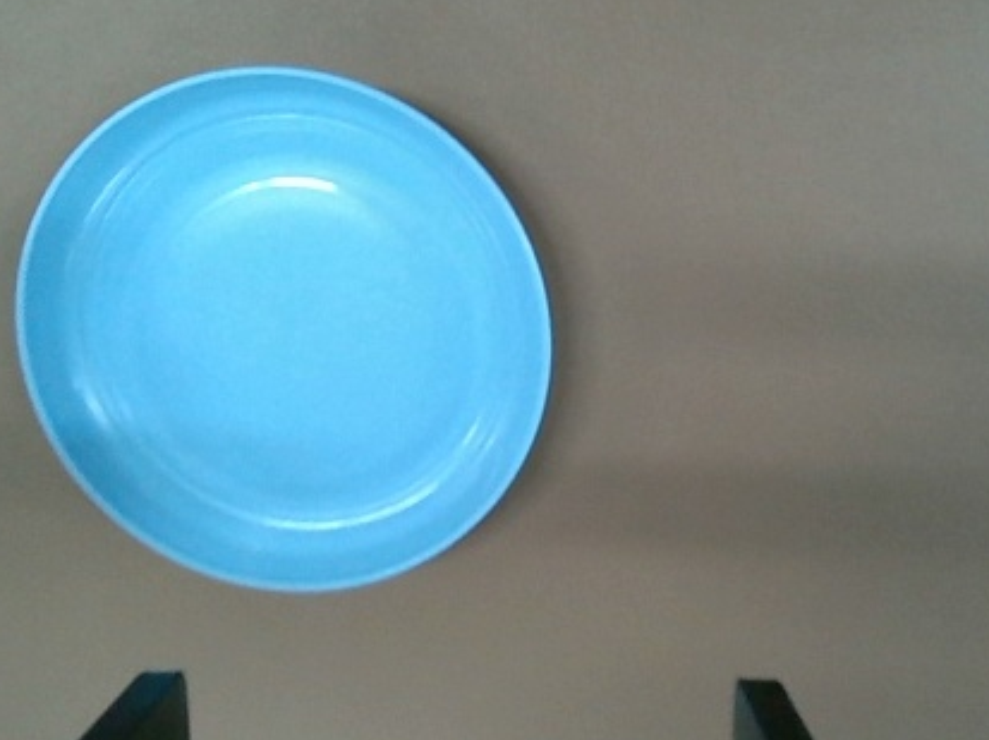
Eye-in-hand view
Along the approach vector, what's the offset from the TCP to the blue plate at (288, 326)?
A: 121 millimetres
B: 204 millimetres
B

Which way, and how far, should the hand shift sideways to be centered on the blue plate at (288, 326)?
A: left: 81 millimetres
B: right: 81 millimetres
A

